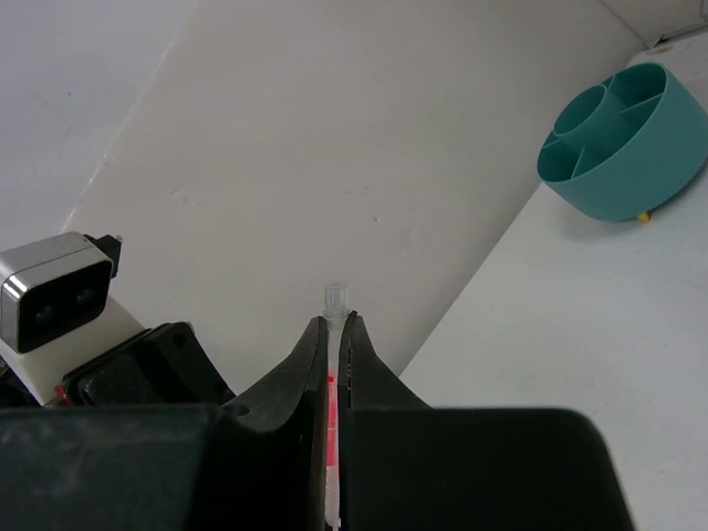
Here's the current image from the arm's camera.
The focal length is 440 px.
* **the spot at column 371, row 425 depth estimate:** 0.032 m.
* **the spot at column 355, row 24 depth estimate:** 0.611 m.
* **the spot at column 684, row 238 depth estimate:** 0.398 m.
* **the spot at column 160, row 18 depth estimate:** 0.583 m.
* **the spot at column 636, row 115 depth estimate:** 0.413 m.
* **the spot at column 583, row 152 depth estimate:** 0.439 m.
